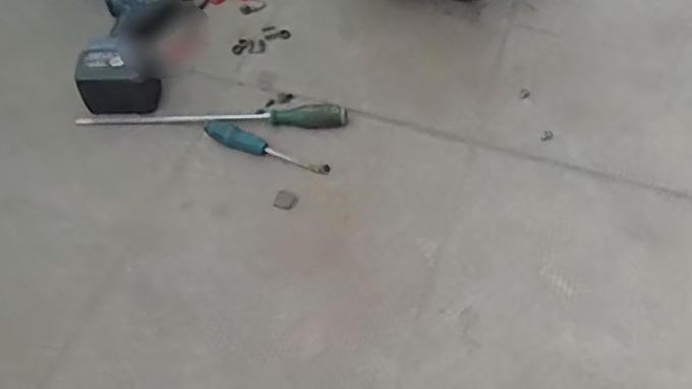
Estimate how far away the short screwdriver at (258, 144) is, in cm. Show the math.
Opposite edges: (207, 123), (325, 173)
Physical span across the view ≈ 18.8 cm
Span in pixels = √((325 - 207)² + (173 - 123)²) = 128 px
Focal length ≈ 660 px
Depth = focal length · physical span / span in pixels = 660 · 18.8 / 128 = 96.9 cm
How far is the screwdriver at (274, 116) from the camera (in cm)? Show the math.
Opposite edges: (75, 119), (347, 119)
Physical span across the view ≈ 40.8 cm
Span in pixels = 347 - 75 = 272 px
Depth = focal length · physical span / span in pixels = 660 · 40.8 / 272 = 99.0 cm
